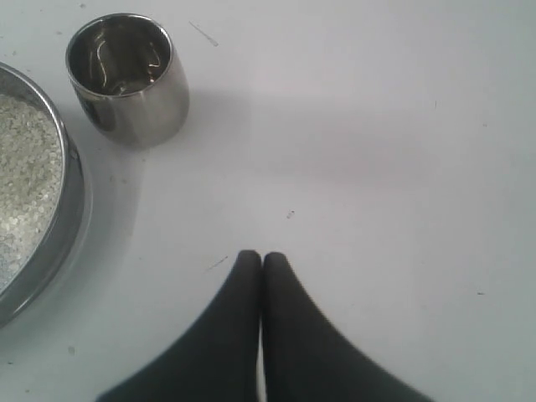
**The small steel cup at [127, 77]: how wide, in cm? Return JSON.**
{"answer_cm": 7.3}

